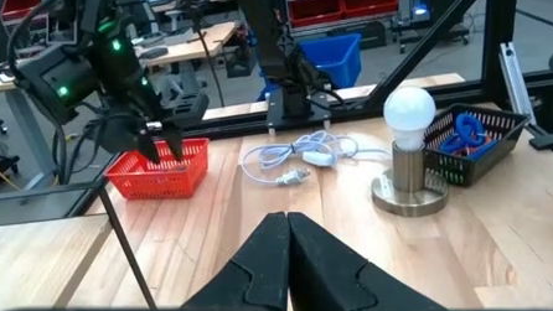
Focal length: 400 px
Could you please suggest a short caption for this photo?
Robot workbench with lamp and cord

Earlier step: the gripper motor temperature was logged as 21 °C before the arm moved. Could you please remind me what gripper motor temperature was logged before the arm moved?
The gripper motor temperature was logged as 21 °C.

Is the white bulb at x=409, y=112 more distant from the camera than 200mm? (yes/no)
yes

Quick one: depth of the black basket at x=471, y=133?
Somewhere near 580mm.

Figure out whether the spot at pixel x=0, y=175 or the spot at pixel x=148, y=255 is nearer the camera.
The closer one is the spot at pixel x=148, y=255.

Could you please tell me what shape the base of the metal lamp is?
The base of the lamp is round, like a flat disc.

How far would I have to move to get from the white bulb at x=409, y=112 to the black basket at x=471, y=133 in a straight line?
roughly 152mm

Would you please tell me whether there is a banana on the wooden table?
No, there is no banana on the wooden table.

